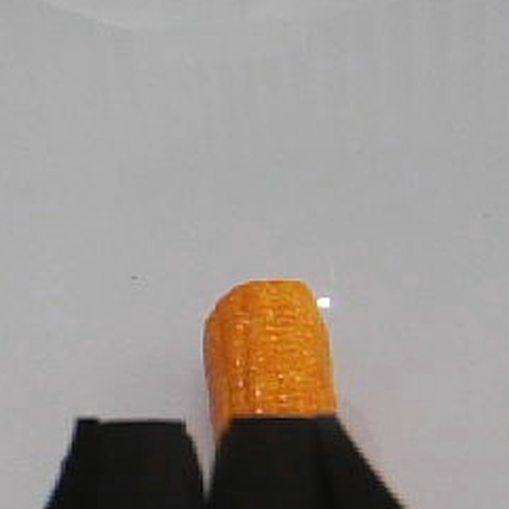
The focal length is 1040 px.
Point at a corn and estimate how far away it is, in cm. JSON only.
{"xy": [269, 351], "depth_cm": 33.0}
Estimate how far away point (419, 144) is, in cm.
53.8
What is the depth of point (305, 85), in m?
0.621
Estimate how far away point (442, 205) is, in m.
0.483
